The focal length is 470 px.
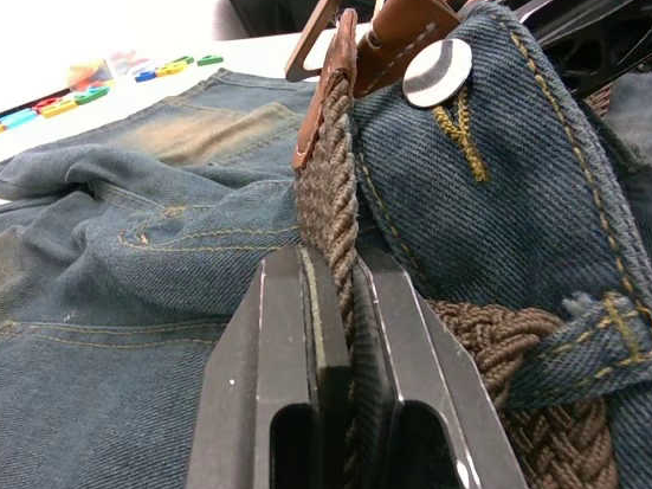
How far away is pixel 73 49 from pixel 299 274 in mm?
732

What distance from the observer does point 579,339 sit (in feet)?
0.247

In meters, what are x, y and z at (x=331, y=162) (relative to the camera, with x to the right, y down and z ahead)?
(0.001, -0.017, 0.094)

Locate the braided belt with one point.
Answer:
[330,191]

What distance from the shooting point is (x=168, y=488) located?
12.6 centimetres

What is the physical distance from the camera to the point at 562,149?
0.274 ft

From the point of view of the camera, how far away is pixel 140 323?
0.186 meters

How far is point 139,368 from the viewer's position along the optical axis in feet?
0.551

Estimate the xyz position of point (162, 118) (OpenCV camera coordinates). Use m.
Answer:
(-0.160, -0.123, 0.445)

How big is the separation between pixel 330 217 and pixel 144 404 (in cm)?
10.8

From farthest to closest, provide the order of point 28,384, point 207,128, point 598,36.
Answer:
point 207,128, point 28,384, point 598,36

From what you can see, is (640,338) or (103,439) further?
(103,439)

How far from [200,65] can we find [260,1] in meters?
0.304

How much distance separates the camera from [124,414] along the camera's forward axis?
6.00 inches

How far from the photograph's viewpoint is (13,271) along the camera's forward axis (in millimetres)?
240

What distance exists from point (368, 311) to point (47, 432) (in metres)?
0.143

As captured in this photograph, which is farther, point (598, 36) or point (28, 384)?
point (28, 384)

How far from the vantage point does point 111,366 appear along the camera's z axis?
0.565ft
